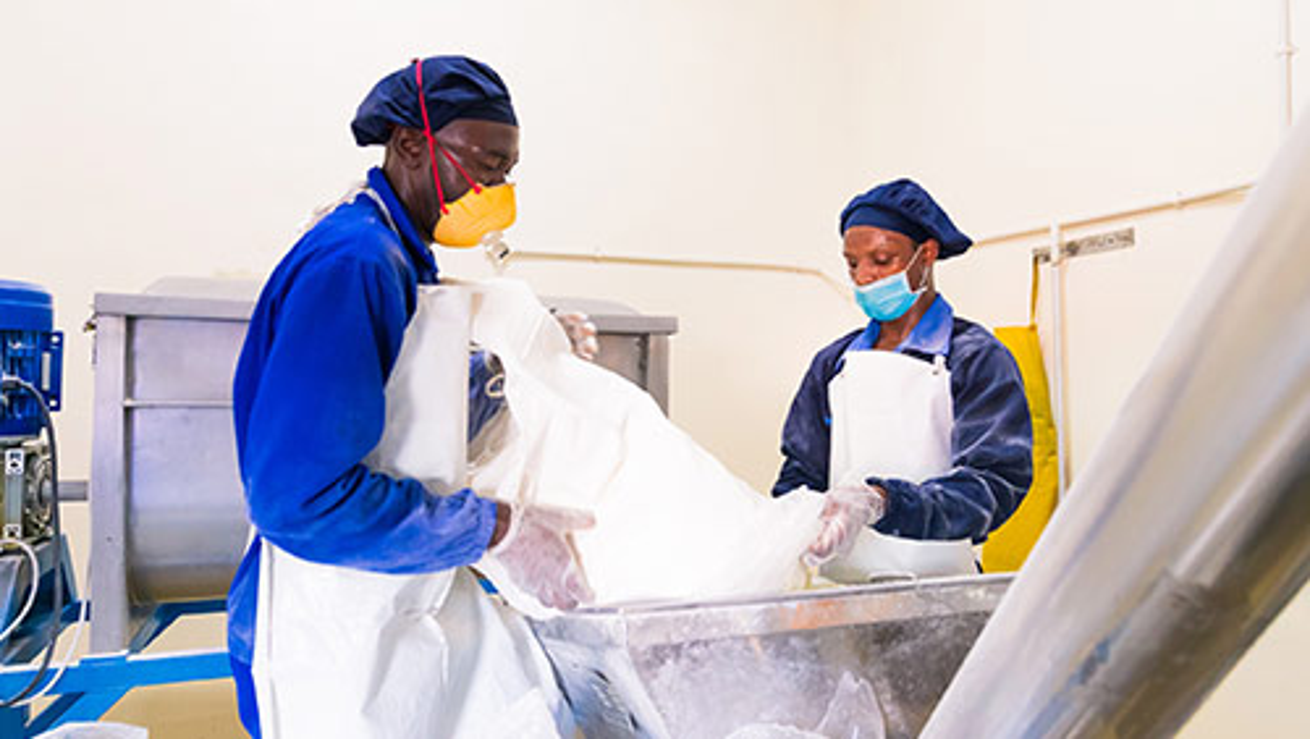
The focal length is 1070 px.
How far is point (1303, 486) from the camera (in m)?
0.650
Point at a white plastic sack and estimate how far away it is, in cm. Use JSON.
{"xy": [624, 475], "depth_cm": 163.4}
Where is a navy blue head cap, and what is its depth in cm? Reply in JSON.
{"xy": [438, 93], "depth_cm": 175.7}
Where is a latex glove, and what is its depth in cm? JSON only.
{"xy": [546, 554], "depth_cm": 160.2}
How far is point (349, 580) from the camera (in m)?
1.576
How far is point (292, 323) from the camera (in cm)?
150.0
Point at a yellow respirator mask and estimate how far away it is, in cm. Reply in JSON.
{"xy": [467, 205], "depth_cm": 182.9}
